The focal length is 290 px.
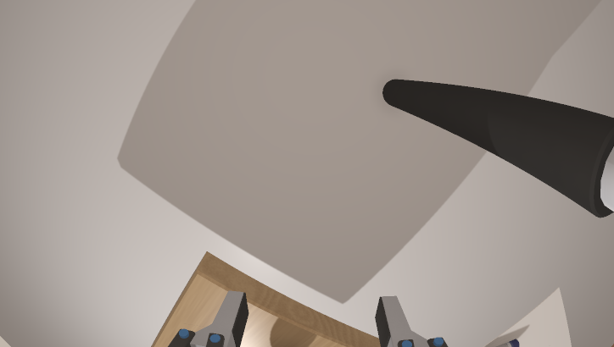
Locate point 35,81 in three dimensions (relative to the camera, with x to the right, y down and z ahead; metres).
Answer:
(-1.237, -0.432, 0.831)

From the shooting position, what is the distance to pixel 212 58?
0.833 meters

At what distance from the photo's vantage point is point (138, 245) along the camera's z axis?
1.083m

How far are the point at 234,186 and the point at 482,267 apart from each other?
1.142 meters

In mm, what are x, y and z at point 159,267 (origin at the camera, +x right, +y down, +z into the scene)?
(-670, 416, 1120)

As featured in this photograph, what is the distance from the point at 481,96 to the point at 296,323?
367 millimetres

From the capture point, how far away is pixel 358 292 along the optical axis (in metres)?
1.134

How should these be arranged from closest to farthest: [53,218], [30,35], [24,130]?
[30,35] → [24,130] → [53,218]

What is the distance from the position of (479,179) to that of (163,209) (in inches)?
48.43

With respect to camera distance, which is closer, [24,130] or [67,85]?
[67,85]

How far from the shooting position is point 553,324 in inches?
8.97

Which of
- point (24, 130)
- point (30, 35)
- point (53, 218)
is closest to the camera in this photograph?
point (30, 35)

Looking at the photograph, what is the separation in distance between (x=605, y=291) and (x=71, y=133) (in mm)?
3591

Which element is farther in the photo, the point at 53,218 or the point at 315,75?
the point at 53,218

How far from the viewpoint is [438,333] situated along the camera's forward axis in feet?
4.084

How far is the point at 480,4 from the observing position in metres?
0.735

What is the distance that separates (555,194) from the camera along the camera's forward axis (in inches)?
37.91

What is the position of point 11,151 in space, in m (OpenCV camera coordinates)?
(-1.592, -0.142, 0.941)

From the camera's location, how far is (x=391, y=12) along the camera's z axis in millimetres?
771

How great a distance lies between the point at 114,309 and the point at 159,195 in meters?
0.916

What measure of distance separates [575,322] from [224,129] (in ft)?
9.190

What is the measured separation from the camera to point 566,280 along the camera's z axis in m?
1.153
